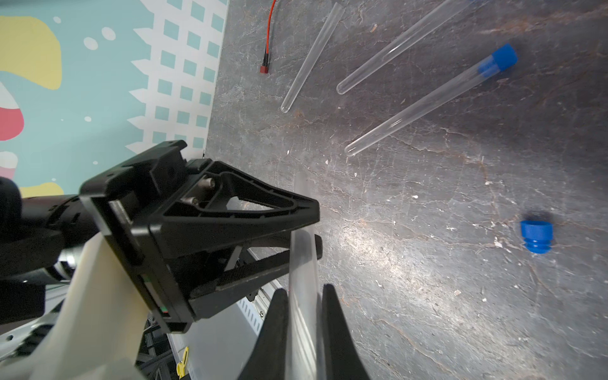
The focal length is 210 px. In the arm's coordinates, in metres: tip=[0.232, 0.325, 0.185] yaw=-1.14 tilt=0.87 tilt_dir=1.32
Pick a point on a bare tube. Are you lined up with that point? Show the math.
Bare tube: pixel (313, 55)
Spot straight below the gripper: (413, 241)
Gap right in the picture: about -0.130 m
Gap up in the picture: about 0.236 m
Picture right, in the arm's axes = (cos(yaw), sin(yaw)) = (cos(-1.14), sin(-1.14)) = (0.418, -0.909)
Picture up, in the arm's axes = (-sin(yaw), cos(yaw)) = (0.909, 0.418)
Move = gap right * picture right + gap up * picture up = -0.130 * (0.418, -0.909) + 0.236 * (0.909, 0.418) = (0.160, 0.217) m
Goal = tip + move = (0.232, 0.325) + (0.160, 0.217) = (0.392, 0.542) m
Length of the move = sqrt(0.160^2 + 0.217^2) = 0.270 m
Lined up (within 0.02 m)? 0.270 >= 0.02, so no
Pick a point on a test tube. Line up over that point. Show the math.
Test tube: pixel (302, 263)
Spot straight below the gripper: (413, 241)
Gap right in the picture: about -0.002 m
Gap up in the picture: about 0.016 m (measured parallel to the ground, though from here the point appears below the landing spot)
Picture right, in the arm's axes = (cos(yaw), sin(yaw)) = (cos(-1.14), sin(-1.14)) = (0.418, -0.909)
Picture up, in the arm's axes = (-sin(yaw), cos(yaw)) = (0.909, 0.418)
Move = gap right * picture right + gap up * picture up = -0.002 * (0.418, -0.909) + 0.016 * (0.909, 0.418) = (0.014, 0.009) m
Goal = tip + move = (0.232, 0.325) + (0.014, 0.009) = (0.246, 0.334) m
Length of the move = sqrt(0.014^2 + 0.009^2) = 0.017 m
Lined up to begin with (within 0.02 m)? 0.017 < 0.02, so yes
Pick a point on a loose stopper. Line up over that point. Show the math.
Loose stopper: pixel (536, 237)
Spot straight below the gripper: (413, 241)
Gap right in the picture: about 0.085 m
Gap up in the picture: about 0.018 m
Picture right, in the arm's axes = (cos(yaw), sin(yaw)) = (cos(-1.14), sin(-1.14)) = (0.418, -0.909)
Picture up, in the arm's axes = (-sin(yaw), cos(yaw)) = (0.909, 0.418)
Move = gap right * picture right + gap up * picture up = 0.085 * (0.418, -0.909) + 0.018 * (0.909, 0.418) = (0.052, -0.070) m
Goal = tip + move = (0.232, 0.325) + (0.052, -0.070) = (0.284, 0.255) m
Length of the move = sqrt(0.052^2 + (-0.070)^2) = 0.087 m
Lined up to begin with (within 0.02 m)? 0.087 >= 0.02, so no
